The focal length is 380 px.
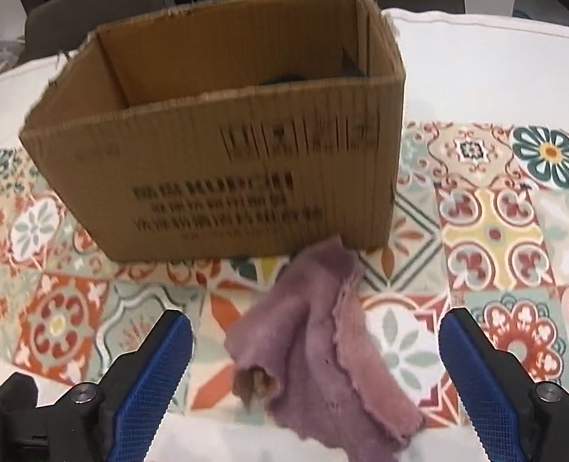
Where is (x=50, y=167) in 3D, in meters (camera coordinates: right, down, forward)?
(-0.154, -0.039, 0.216)

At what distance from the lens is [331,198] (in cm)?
23.9

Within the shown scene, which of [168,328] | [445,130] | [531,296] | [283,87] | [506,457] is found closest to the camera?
[506,457]

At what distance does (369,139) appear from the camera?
0.197 meters

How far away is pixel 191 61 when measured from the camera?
12.15 inches

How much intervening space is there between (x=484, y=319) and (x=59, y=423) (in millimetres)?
263

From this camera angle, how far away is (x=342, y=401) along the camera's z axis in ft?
0.673

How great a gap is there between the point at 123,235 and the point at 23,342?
6.22 inches

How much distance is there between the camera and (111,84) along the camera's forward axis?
31.2 cm

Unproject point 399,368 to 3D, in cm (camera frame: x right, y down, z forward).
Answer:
(7.5, 9.3, 23.7)

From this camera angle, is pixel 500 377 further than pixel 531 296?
No

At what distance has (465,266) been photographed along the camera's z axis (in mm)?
270

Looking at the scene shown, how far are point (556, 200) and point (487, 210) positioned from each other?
0.077 metres

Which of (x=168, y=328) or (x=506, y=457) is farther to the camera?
(x=168, y=328)

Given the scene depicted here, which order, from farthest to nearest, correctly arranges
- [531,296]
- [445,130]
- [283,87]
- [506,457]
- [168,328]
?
[445,130]
[531,296]
[283,87]
[168,328]
[506,457]

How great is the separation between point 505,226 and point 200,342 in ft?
0.854

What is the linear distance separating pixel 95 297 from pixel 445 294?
28.6 cm

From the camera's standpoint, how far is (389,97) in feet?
0.575

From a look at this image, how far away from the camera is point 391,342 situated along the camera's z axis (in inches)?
9.80

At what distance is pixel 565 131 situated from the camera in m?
0.335

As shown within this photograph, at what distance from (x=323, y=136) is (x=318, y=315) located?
0.373 feet

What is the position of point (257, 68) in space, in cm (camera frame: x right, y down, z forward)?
(-2.6, -14.1, 31.5)
